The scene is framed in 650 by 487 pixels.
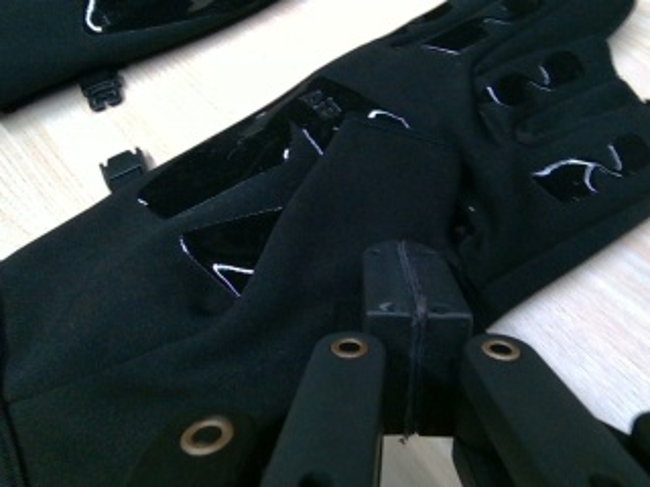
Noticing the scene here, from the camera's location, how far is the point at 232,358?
0.319 ft

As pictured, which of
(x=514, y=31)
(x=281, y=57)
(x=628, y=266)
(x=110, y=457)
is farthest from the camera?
(x=281, y=57)

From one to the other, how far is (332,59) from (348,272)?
7.7 cm

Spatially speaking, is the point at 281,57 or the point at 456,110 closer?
the point at 456,110

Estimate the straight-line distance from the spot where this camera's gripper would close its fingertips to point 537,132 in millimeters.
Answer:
53

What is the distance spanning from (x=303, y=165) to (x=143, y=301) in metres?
0.05

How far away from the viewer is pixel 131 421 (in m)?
0.09

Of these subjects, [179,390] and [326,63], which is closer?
[179,390]

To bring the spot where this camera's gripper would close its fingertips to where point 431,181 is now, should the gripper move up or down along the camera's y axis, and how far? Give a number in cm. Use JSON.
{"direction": "up", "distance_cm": 2.2}

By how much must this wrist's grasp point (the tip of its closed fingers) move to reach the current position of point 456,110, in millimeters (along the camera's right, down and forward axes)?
(19, -43, 7)

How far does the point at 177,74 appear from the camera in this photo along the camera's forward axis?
0.16 meters

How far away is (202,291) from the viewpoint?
104mm

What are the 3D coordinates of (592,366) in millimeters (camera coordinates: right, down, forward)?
(65, 30, 103)

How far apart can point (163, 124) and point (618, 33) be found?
0.511 ft

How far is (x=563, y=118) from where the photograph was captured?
0.370ft

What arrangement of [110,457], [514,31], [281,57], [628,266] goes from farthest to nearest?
[281,57], [514,31], [628,266], [110,457]

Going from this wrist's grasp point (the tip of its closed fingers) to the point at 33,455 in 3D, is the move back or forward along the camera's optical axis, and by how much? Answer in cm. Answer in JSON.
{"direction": "back", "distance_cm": 2.0}

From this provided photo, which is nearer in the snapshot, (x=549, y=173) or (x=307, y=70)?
(x=549, y=173)

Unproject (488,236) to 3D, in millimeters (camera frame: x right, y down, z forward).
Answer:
(37, -2, 98)

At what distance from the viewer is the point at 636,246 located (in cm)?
10.9

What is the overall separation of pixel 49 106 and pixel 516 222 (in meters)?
0.17

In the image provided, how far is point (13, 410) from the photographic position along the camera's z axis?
3.84 inches

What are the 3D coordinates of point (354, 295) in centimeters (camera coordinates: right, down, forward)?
(0.7, 1.2, 9.9)

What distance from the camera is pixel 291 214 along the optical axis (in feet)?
0.34

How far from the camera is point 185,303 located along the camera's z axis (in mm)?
103

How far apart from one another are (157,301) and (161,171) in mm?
38

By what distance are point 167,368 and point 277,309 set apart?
2.6 centimetres
